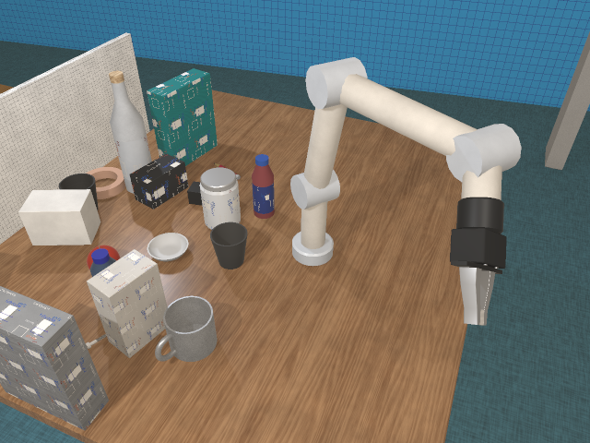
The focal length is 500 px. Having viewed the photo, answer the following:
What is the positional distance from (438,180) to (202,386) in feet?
2.679

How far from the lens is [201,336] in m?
0.842

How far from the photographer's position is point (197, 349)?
0.856 meters

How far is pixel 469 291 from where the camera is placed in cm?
65.9

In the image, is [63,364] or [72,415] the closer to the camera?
[63,364]

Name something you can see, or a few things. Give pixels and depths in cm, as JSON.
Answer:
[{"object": "bottle", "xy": [263, 188], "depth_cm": 112.8}, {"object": "box", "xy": [130, 302], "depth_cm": 82.1}]

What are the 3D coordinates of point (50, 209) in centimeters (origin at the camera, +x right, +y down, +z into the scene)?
(-51.9, -2.6, 105.1)

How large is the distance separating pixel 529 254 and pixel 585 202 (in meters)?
0.546

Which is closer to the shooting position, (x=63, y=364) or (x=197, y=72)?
(x=63, y=364)

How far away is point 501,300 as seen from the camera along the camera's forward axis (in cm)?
189.3

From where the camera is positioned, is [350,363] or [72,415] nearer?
[72,415]

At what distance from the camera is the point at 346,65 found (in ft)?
2.531

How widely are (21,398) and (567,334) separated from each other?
67.64 inches

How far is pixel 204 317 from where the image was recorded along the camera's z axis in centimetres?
91.5

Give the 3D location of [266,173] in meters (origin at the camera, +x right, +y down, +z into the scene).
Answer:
(-0.063, -0.107, 1.114)

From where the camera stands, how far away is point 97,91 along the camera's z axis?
166.9 cm

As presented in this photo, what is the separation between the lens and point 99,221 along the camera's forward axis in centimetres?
115.7

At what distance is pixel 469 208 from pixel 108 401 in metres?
0.641
